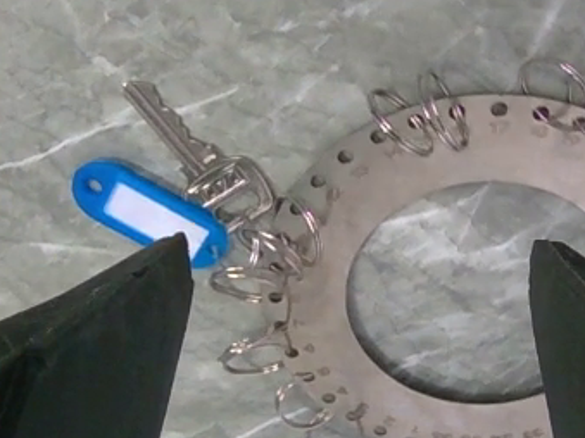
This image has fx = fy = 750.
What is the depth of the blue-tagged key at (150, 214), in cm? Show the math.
Real size ≈ 4.9 cm
Edge pixels: (75, 172), (223, 255)
Size in pixels = sqrt((223 - 75)^2 + (255 - 172)^2) = 170 px
Depth = focal length * real size / size in pixels = 750 * 4.9 / 170 = 21.6 cm
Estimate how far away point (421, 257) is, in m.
0.232
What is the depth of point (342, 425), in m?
0.269
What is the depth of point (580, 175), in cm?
21.4
